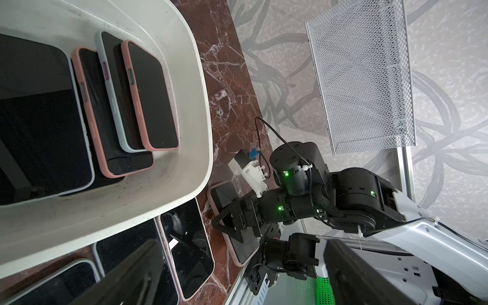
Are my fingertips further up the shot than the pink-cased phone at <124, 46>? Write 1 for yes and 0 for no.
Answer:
0
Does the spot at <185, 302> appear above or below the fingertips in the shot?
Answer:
below
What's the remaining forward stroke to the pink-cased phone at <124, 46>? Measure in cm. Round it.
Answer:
20 cm
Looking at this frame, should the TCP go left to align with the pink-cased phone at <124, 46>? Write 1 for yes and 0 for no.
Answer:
1
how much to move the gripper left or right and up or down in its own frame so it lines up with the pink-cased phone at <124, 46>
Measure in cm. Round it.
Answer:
left: 16 cm / up: 10 cm
